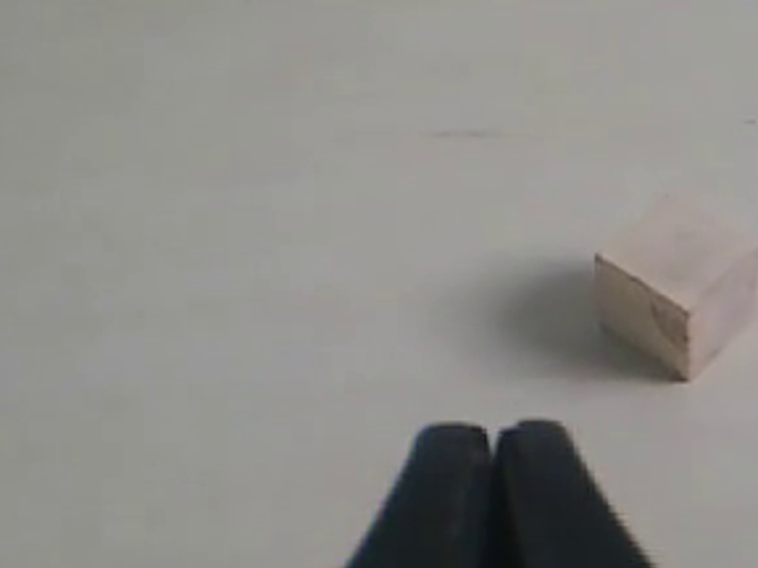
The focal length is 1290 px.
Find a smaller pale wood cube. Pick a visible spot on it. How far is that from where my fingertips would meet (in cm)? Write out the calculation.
Where the fingertips would meet: pixel (493, 526), depth ≈ 12.0 cm
Smaller pale wood cube: pixel (677, 277), depth ≈ 42.6 cm
Forward = object depth − fingertip depth = 42.6 − 12.0 = 30.6 cm
Right of the fingertips ≈ 6.5 cm
Down from the fingertips ≈ 0.4 cm
Total distance = √(forward² + right² + down²) = √(30.6² + 6.5² + 0.4²) = 31.3 cm
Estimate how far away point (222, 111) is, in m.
0.575
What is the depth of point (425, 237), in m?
0.506
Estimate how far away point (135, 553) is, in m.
0.419
